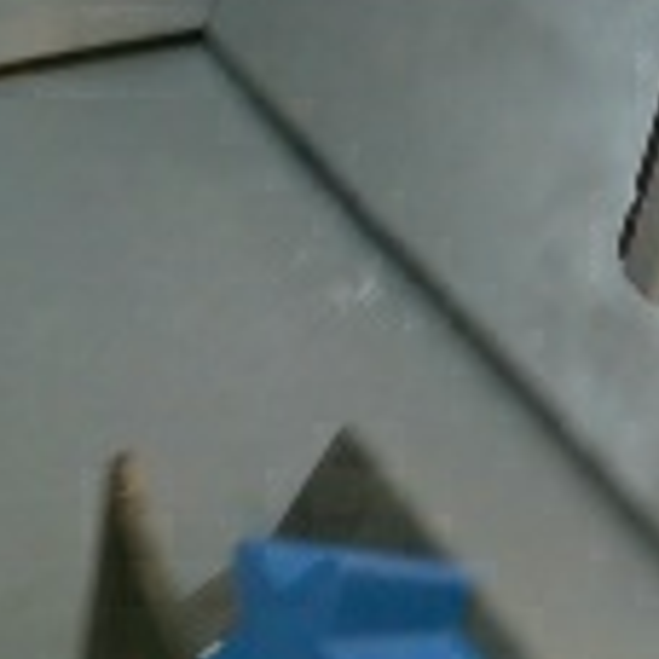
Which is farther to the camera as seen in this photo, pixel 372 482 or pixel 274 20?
pixel 274 20

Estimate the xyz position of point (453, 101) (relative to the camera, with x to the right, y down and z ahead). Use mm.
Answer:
(66, -91, 470)

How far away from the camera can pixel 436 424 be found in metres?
0.402

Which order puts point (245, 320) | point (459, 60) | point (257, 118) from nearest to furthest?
point (245, 320) → point (459, 60) → point (257, 118)

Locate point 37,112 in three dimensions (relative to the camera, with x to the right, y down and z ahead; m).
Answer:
(-0.145, -0.082, 0.456)

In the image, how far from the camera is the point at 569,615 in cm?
35.7

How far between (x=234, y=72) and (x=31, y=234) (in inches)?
6.68

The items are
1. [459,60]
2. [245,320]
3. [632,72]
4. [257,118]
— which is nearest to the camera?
[245,320]

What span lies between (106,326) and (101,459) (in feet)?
0.183

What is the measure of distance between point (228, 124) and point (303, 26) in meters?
0.063

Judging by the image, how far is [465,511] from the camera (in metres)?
0.375

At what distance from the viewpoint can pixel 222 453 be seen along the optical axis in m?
0.358

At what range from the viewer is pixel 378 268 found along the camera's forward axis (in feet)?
1.508

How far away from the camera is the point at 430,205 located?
0.460m

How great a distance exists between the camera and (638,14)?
0.448m

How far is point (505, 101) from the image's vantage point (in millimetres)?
460

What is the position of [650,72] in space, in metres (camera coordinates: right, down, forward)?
(0.162, -0.097, 0.438)

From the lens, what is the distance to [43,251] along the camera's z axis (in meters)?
0.396

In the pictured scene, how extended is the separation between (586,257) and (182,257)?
0.623ft

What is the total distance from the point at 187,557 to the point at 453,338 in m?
0.171

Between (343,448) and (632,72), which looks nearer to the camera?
(343,448)

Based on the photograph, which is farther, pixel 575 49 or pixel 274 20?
pixel 274 20

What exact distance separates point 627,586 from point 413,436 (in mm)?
99
